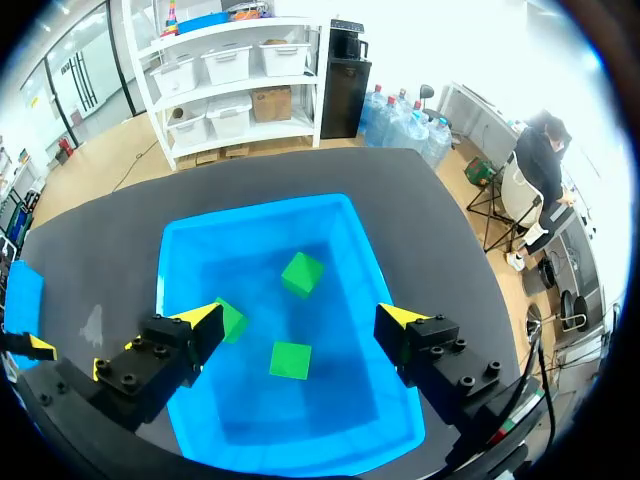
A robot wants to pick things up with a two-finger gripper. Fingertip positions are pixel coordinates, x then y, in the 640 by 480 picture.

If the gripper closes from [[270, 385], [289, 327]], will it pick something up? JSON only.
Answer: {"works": true}

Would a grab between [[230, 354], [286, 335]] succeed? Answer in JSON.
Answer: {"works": false, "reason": "finger_hits_object"}

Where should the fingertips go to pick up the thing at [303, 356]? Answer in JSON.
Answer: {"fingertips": [[263, 356], [320, 361]]}

